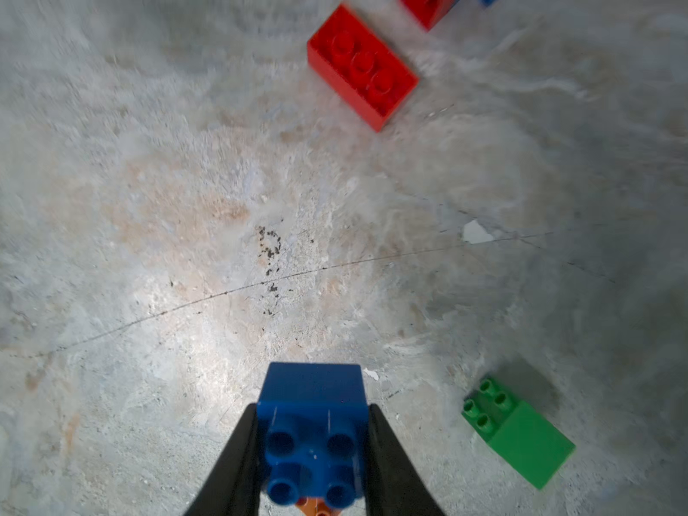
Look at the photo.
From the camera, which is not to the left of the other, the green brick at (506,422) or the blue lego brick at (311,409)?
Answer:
the green brick
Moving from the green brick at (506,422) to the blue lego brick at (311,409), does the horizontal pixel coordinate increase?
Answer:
no
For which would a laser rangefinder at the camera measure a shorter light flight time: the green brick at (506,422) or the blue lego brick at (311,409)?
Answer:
the blue lego brick
